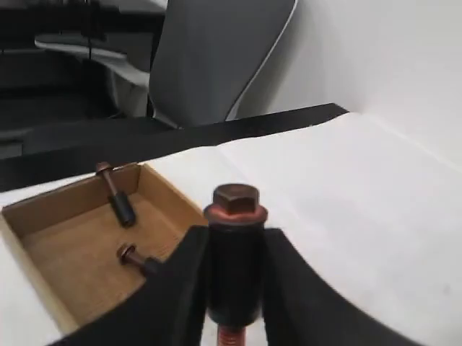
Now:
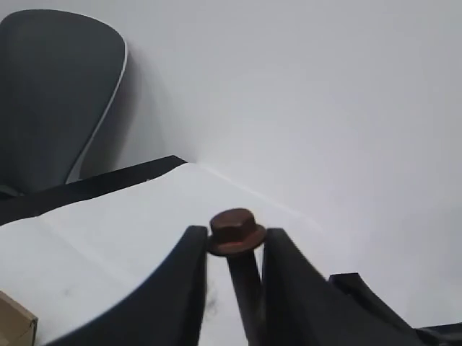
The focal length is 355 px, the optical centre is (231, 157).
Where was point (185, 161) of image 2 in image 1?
[347, 111]
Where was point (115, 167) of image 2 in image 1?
[266, 111]
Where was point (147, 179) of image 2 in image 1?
[310, 125]
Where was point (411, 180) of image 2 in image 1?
out of view
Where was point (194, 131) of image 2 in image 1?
[362, 78]
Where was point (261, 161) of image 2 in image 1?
[448, 119]
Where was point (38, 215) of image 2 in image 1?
[215, 145]
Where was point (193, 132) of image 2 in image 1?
[360, 79]
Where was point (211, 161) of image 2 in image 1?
[378, 113]
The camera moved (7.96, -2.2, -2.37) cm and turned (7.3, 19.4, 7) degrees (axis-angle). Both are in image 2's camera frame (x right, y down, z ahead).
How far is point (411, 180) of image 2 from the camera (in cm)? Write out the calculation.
Match in image 1: out of view, so can't triangulate
Estimated depth: about 60.2 cm
